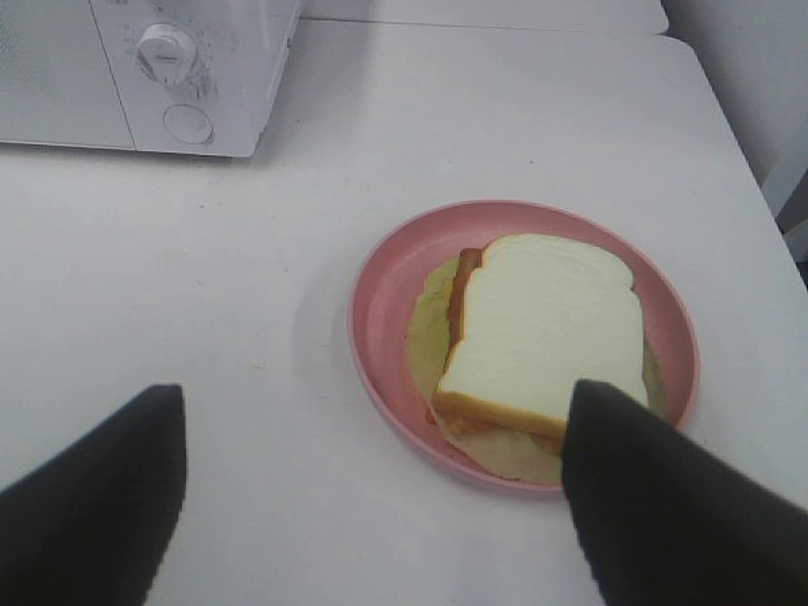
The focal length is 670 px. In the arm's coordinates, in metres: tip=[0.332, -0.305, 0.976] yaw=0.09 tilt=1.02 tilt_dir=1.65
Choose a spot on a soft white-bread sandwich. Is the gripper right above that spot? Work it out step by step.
Soft white-bread sandwich: at (537, 335)
Where the gripper would land: below the image
Offset right in the image ≈ 0.101 m
Offset up in the image ≈ 0.145 m
Image right, in the arm's axes = (cos(yaw), sin(yaw)) = (cos(0.09), sin(0.09)) = (0.996, 0.090)
Image up, in the arm's axes = (-sin(yaw), cos(yaw)) = (-0.090, 0.996)
Move = offset right · image right + offset up · image up = 0.101 · (0.996, 0.090) + 0.145 · (-0.090, 0.996) = (0.088, 0.154) m
Target = tip + move = (0.332, -0.305) + (0.088, 0.154) = (0.420, -0.151) m
Distance to move = √(0.088² + 0.154²) = 0.177 m
Lined up (within 0.02 m)? 0.177 ≥ 0.02, so no
